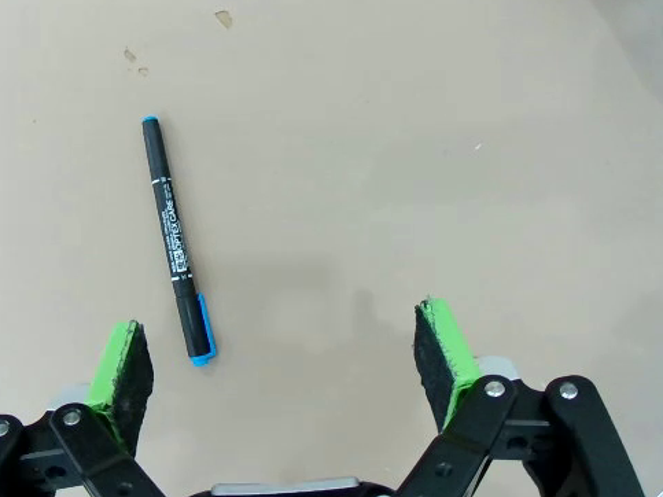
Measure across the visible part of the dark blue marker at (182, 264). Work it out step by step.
Real size ≈ 13.2 cm
Opposite edges: (148, 116), (205, 364)
Size in pixels = sqrt((205 - 148)^2 + (364 - 116)^2) = 254 px
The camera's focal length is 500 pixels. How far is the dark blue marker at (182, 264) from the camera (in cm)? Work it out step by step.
Distance from the camera = focal length * real size / size in pixels = 500 * 13.2 / 254 = 26.0 cm
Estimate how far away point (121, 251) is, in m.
0.262
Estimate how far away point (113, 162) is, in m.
0.268
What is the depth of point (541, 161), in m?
0.230
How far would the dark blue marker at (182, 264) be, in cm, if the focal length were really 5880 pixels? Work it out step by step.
Distance from the camera = focal length * real size / size in pixels = 5880 * 13.2 / 254 = 305.6 cm
